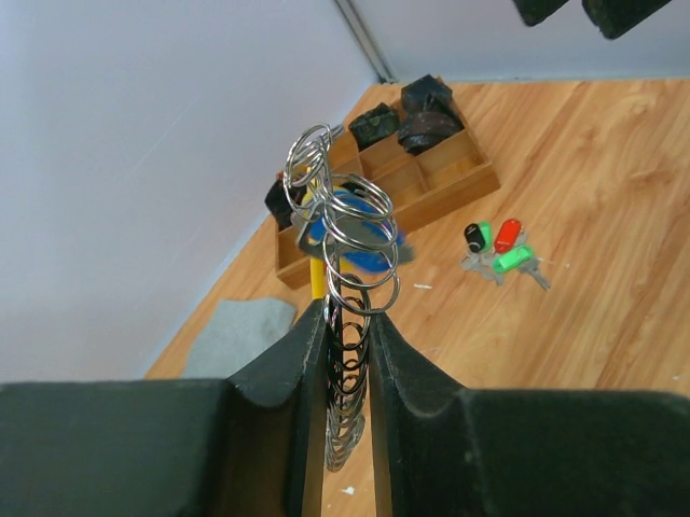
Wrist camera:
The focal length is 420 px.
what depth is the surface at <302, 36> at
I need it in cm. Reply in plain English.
The surface at <302, 36> has a depth from the camera of 79.3 cm.
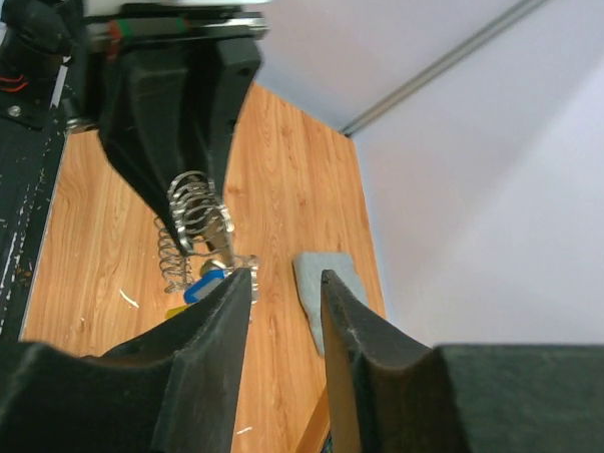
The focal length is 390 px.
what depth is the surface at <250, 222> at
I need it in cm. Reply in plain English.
The surface at <250, 222> has a depth from the camera of 72.8 cm.
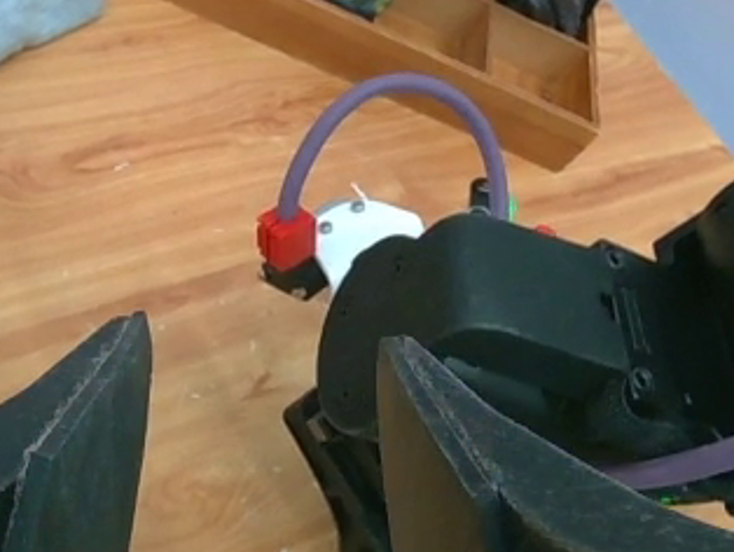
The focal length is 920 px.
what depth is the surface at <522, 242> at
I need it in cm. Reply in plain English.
The surface at <522, 242> has a depth from the camera of 24.6 cm.
